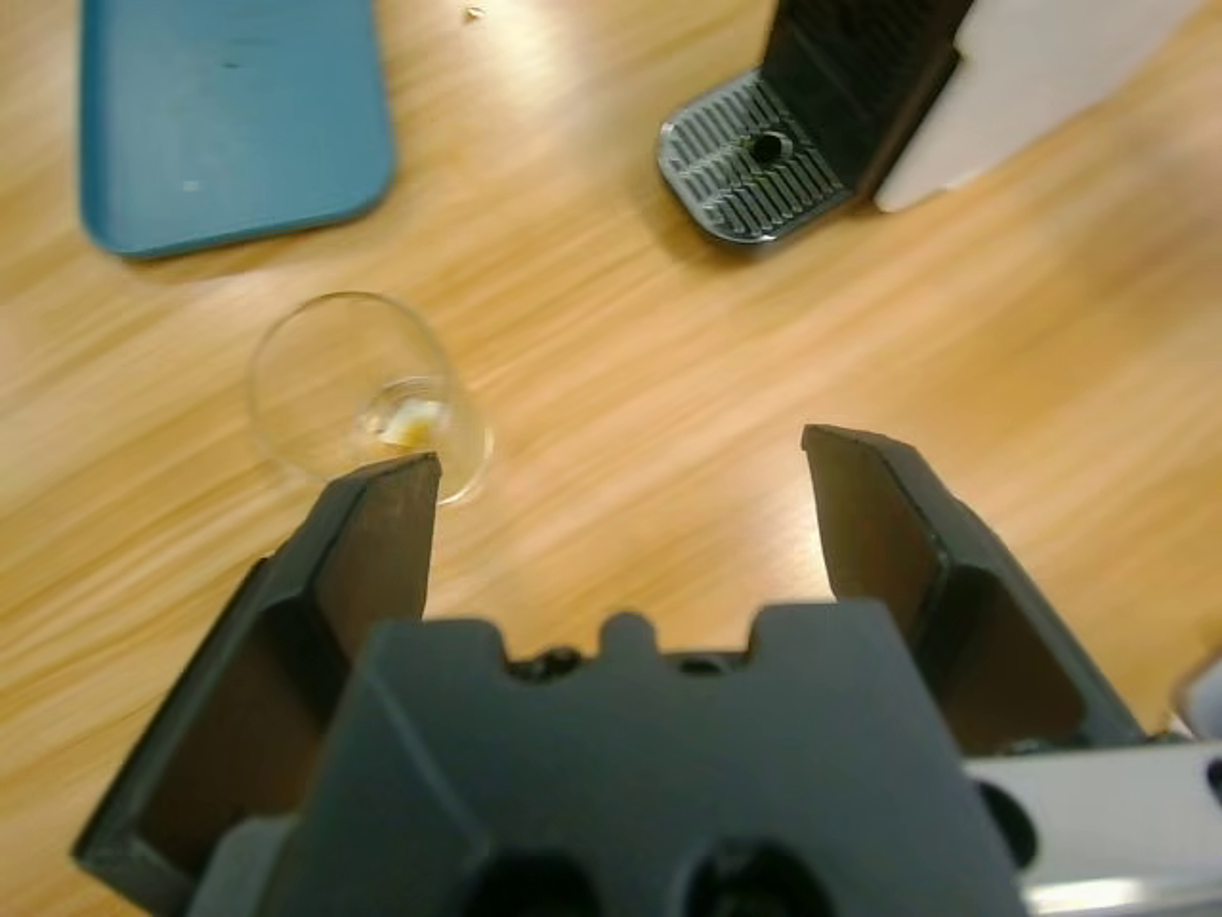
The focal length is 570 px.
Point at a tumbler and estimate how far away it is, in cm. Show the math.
Position in the image: (367, 398)
Edge pixels: (249, 371), (476, 410)
Apparent size = √((476 - 249)² + (410 - 371)²) = 230 px
Physical size ≈ 10.4 cm
Distance from the camera = focal length · physical size / apparent size = 570 · 10.4 / 230 = 25.8 cm
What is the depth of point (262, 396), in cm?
20.2
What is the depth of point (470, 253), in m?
0.30
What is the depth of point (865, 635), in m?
0.06
